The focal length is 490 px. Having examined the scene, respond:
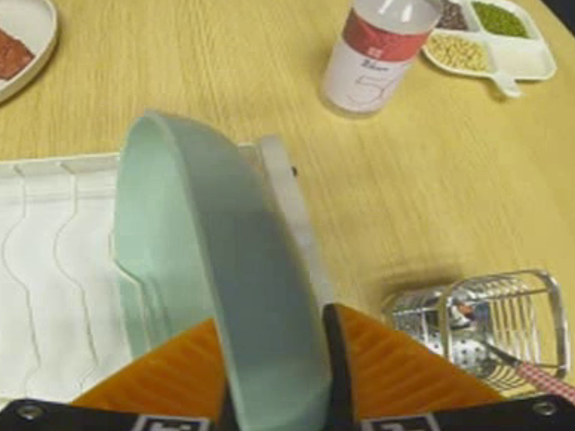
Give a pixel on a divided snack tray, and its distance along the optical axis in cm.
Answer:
[492,36], 43.5 cm

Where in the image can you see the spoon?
(549, 384)

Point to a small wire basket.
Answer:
[492,322]

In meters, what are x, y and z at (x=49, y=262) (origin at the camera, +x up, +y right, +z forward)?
(-0.043, -0.164, 0.310)

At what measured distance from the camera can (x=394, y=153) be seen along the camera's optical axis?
39.2cm

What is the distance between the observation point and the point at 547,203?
0.395 m

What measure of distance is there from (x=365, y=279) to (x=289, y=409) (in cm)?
26.1

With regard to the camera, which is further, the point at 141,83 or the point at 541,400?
the point at 141,83

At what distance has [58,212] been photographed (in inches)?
12.73

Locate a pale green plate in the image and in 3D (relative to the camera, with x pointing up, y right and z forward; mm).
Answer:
(218, 270), at (-14, -15, 105)

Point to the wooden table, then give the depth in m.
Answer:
[233,40], 0.415 m

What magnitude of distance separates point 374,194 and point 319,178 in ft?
0.150

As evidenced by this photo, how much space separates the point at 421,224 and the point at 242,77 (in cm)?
20.6

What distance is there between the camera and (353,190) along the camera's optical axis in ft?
1.234

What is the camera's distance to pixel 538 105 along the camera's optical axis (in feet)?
1.413

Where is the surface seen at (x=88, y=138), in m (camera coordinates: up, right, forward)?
(0.067, -0.160, 0.361)

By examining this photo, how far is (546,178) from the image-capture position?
1.322 feet

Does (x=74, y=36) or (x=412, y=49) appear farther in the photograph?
(x=74, y=36)

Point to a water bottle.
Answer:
[384, 33]

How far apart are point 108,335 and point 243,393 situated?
238 millimetres

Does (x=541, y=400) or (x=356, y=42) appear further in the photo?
(x=356, y=42)

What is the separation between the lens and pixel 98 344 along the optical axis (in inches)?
11.71

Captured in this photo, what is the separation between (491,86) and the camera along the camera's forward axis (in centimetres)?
43.2
